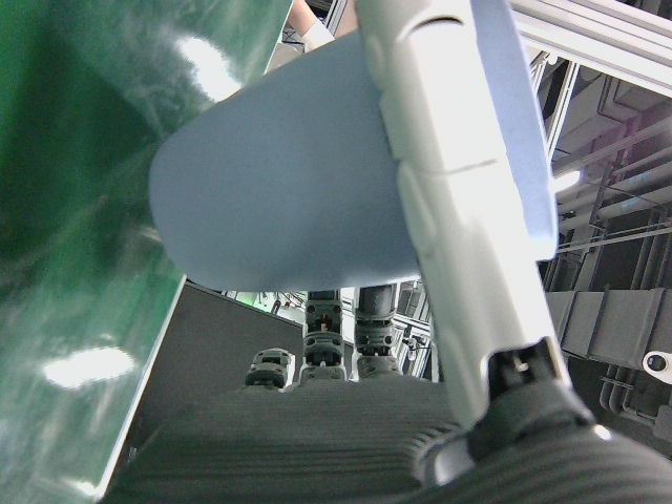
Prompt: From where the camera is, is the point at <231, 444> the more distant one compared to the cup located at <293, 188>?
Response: no

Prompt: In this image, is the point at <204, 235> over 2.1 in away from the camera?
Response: yes

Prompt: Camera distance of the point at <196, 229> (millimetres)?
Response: 127 mm

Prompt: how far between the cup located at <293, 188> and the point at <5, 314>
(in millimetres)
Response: 66 mm

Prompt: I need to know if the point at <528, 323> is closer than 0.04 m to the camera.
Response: no

